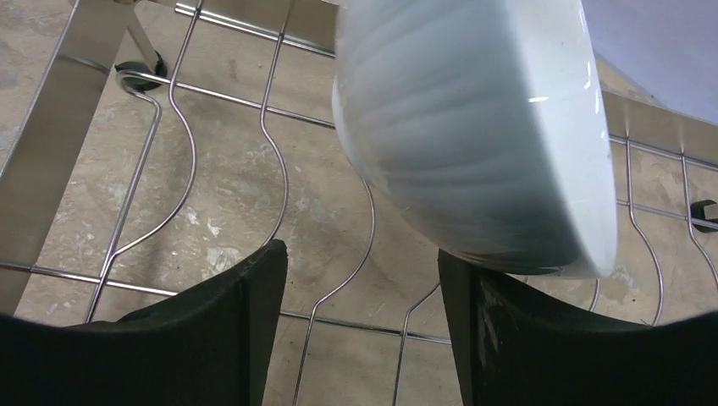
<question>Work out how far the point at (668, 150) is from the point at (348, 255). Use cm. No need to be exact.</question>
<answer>The distance separating the point at (668, 150) and the point at (348, 255) is roughly 25 cm.</answer>
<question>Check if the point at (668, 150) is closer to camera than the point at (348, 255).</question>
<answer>no</answer>
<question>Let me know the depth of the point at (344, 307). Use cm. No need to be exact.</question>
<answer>Measured from the camera, the point at (344, 307) is 19 cm away.</answer>
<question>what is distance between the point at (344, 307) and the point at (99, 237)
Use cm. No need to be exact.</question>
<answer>The point at (344, 307) and the point at (99, 237) are 12 cm apart.</answer>
